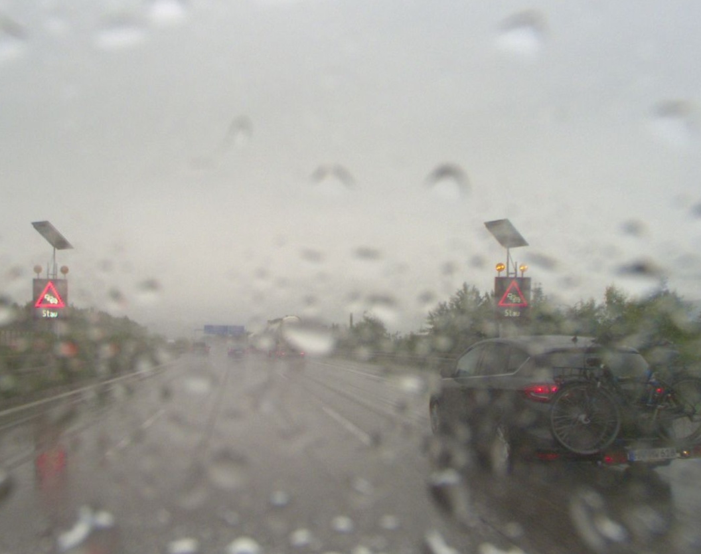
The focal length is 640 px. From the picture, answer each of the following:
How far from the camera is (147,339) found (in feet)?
156

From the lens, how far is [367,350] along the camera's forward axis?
5150 centimetres

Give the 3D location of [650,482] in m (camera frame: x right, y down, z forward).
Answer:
(2.53, 1.79, 6.01)

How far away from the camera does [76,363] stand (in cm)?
2293

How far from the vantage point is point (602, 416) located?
6.41 m

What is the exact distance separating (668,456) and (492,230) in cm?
2284

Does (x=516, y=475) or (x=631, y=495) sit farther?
(x=516, y=475)

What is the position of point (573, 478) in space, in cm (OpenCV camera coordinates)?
(203, 190, 639)

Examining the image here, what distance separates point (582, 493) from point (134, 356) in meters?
34.9

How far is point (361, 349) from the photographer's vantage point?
51351 mm

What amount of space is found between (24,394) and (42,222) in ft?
33.4

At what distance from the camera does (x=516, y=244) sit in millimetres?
28989

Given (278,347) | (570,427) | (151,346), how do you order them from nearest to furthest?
(570,427), (151,346), (278,347)

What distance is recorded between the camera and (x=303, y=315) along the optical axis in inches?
2079

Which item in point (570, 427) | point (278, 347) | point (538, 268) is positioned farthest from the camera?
point (278, 347)

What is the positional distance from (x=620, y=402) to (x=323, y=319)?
7405 cm

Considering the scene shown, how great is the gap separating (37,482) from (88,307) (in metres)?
7.48

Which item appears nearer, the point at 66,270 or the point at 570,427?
the point at 570,427

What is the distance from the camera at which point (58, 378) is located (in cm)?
2116

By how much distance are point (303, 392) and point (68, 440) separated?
2857cm

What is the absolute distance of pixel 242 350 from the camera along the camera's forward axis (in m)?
52.2

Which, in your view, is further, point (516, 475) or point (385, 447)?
point (385, 447)

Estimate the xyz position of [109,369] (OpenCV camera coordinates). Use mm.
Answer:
(-11774, 4381, 29399)
